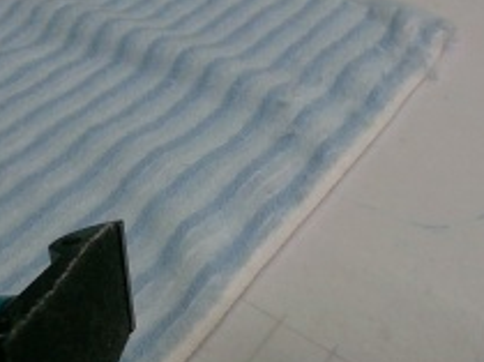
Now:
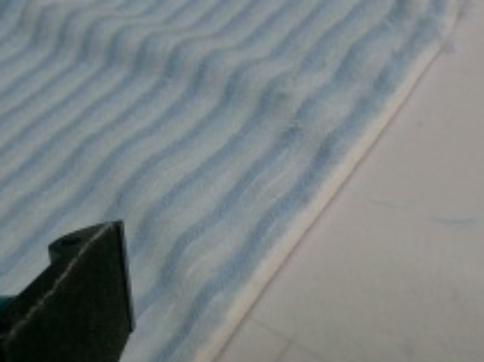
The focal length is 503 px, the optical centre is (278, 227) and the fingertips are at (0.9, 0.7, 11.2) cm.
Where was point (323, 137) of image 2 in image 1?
[317, 144]
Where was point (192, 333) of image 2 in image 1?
[190, 308]
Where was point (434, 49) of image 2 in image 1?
[420, 75]
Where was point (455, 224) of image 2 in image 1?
[431, 229]
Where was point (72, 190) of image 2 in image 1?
[77, 173]
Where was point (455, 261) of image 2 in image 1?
[430, 261]
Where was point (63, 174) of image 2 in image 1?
[67, 158]
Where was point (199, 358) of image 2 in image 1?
[196, 330]
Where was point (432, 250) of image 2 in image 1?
[410, 250]
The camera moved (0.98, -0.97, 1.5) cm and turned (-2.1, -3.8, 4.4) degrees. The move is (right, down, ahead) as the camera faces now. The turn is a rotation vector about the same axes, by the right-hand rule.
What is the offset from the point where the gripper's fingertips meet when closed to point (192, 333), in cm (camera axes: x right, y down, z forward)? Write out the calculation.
In image 1: (190, 308)
Lens distortion: small
With the camera's turn undone = (190, 308) rotated by (2.1, 3.8, -4.4) degrees = (230, 294)
Shift in y = 294 - 333 = -39 px
Pixels from centre = 294 - 227 = 67 px
Depth = (focal length × move down - pixels from centre × move ahead) / shift = (503 × (-0.97) - 67 × 1.5) / (-39) = (-487.91 - 100.5) / (-39) = -588.41 / (-39) = 15.1 cm
Right of the camera = (x - centre x) × depth / focal length = (192 - 278) × 15.1 / 503 = -2.6 cm
Down from the camera = (y - centre y) × depth / focal length = (333 - 227) × 15.1 / 503 = 3.2 cm
Offset = (right, down, depth) - fingertips = (-2.6, 3.2, 15.1) - (0.9, 0.7, 11.2) = (-3.5, 2.5, 3.9) cm
Between the fingers? no
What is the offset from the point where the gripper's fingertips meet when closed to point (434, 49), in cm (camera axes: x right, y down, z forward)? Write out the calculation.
In image 1: (420, 75)
Lens distortion: small
With the camera's turn undone = (420, 75) rotated by (2.1, 3.8, -4.4) degrees = (445, 39)
Shift in x = 445 - 434 = 11 px
Pixels from centre = 445 - 278 = 167 px
Depth = (focal length × move right - pixels from centre × move ahead) / shift = (503 × 0.98 - 167 × 1.5) / 11 = (492.94 - 250.5) / 11 = 242.44 / 11 = 22.0 cm
Right of the camera = (x - centre x) × depth / focal length = (434 - 278) × 22.0 / 503 = 6.8 cm
Down from the camera = (y - centre y) × depth / focal length = (49 - 227) × 22.0 / 503 = -7.8 cm
Offset = (right, down, depth) - fingertips = (6.8, -7.8, 22.0) - (0.9, 0.7, 11.2) = (5.9, -8.5, 10.8) cm
Between the fingers? no
